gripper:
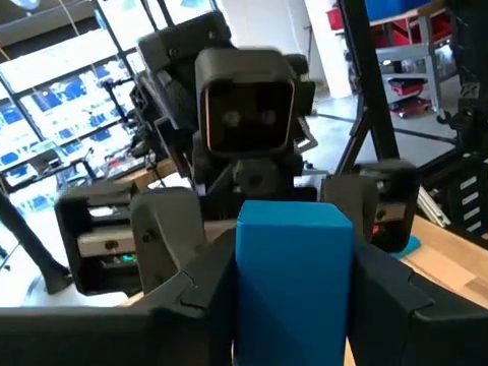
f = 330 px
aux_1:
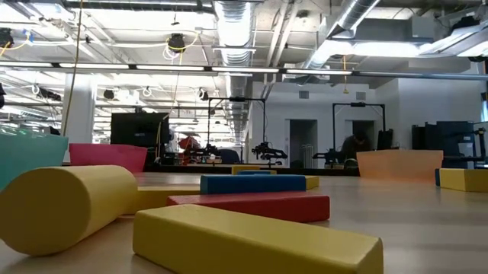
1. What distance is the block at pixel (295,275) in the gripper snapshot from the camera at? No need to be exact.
The range from the camera to the block at pixel (295,275) in the gripper snapshot is 78 mm.
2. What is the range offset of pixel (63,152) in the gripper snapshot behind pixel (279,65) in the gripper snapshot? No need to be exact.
Pixel (63,152) in the gripper snapshot is farther from the camera than pixel (279,65) in the gripper snapshot by 3360 mm.
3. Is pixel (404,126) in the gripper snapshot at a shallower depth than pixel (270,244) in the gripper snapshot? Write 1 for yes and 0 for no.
0
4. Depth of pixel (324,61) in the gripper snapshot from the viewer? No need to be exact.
The range from the camera to pixel (324,61) in the gripper snapshot is 3910 mm.
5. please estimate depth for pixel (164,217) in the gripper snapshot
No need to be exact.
Seen from the camera, pixel (164,217) in the gripper snapshot lies at a depth of 140 mm.
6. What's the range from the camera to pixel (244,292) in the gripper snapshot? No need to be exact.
The distance between the lens and pixel (244,292) in the gripper snapshot is 79 mm.
